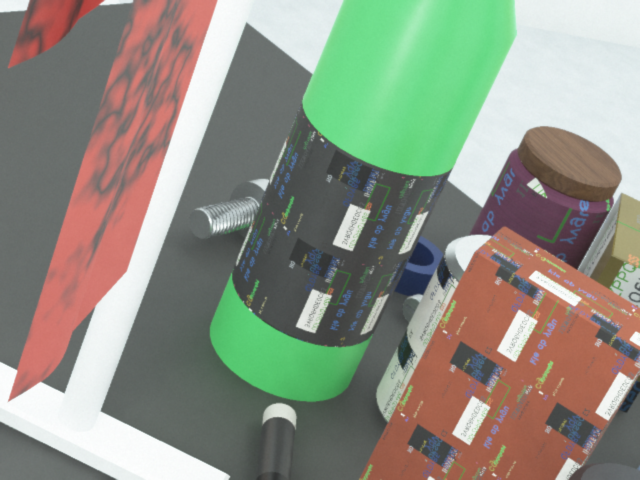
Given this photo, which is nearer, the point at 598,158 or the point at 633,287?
the point at 633,287

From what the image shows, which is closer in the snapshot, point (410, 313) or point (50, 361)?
point (50, 361)

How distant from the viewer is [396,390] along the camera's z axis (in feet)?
2.726

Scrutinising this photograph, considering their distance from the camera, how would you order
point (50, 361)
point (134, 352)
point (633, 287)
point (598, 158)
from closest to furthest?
point (50, 361) → point (134, 352) → point (633, 287) → point (598, 158)

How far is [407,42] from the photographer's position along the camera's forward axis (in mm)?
719

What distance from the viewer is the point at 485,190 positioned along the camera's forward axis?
3.066 metres

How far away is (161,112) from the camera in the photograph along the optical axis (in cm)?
50.6

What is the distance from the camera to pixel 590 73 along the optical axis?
3.859 m

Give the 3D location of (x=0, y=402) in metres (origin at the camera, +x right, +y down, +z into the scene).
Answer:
(-0.156, 0.079, 0.724)

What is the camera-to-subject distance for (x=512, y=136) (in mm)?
3343

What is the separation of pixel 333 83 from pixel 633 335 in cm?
20.1

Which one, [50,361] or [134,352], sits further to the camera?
[134,352]

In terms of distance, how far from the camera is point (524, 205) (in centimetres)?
95.4

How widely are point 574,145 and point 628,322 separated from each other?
1.080 ft

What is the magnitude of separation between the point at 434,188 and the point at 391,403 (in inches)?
5.27

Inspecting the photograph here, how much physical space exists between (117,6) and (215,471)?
536 mm

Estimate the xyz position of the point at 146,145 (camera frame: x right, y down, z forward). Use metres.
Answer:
(-0.059, -0.032, 0.507)

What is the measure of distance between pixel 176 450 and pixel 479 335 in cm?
16.7

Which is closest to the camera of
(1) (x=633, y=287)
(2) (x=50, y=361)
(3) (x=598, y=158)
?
(2) (x=50, y=361)

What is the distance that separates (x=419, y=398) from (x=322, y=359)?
11.9 cm

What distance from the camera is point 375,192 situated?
76.0 centimetres

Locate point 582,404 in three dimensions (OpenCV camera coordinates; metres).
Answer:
(0.118, 0.074, 0.669)

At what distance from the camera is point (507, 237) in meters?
0.691
